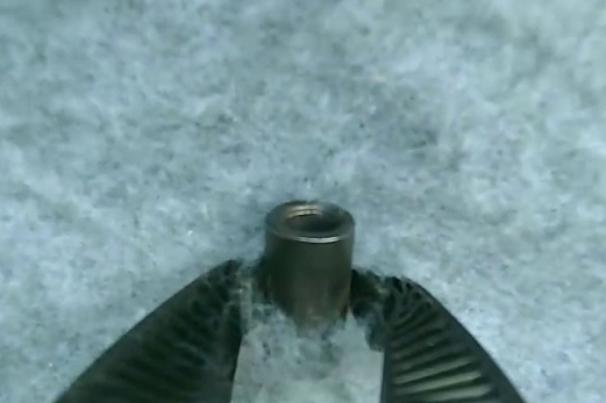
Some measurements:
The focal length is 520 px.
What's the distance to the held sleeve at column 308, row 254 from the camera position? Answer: 100 mm
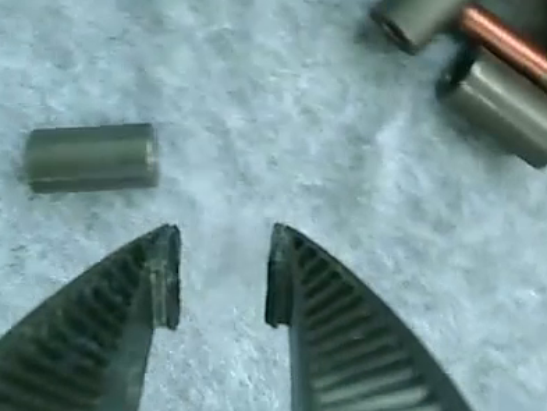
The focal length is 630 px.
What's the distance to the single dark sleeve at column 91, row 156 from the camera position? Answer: 167 mm
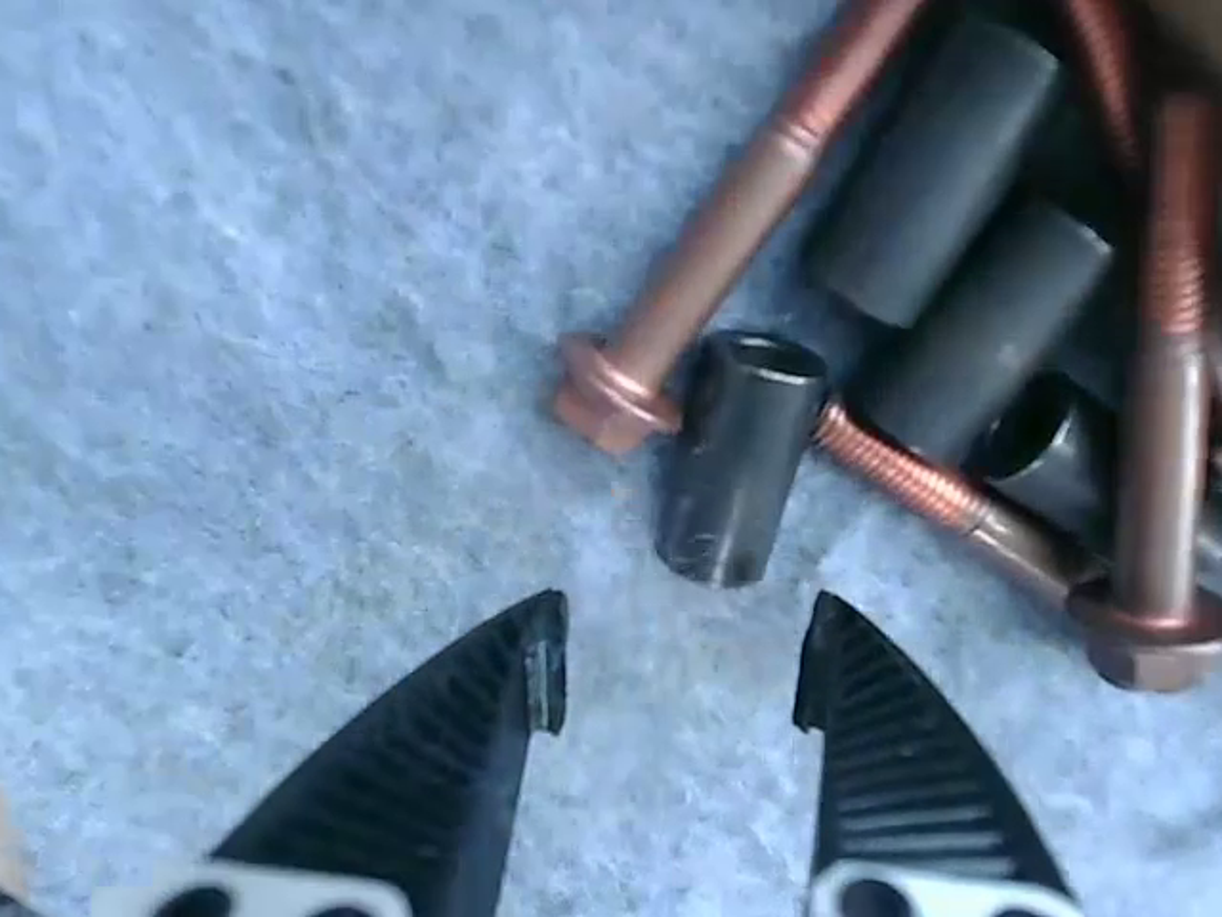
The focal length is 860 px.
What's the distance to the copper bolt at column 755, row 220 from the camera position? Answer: 112 mm
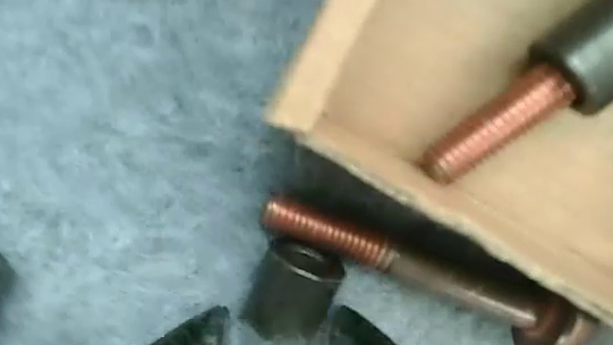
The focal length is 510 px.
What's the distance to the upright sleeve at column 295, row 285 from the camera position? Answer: 108 mm
